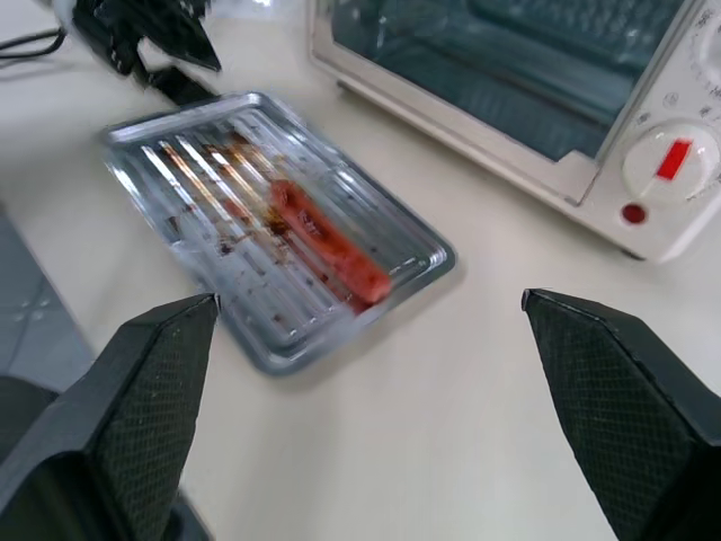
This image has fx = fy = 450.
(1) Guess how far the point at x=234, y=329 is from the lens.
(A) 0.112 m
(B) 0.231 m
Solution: (B)
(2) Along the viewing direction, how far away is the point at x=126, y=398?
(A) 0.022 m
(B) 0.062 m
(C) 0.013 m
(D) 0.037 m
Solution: (B)
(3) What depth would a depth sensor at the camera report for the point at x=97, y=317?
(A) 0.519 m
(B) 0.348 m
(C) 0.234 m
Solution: (C)
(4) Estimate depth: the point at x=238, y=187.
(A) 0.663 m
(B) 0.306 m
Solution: (B)
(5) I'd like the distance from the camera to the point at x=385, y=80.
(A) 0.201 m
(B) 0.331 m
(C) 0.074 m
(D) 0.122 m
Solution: (B)
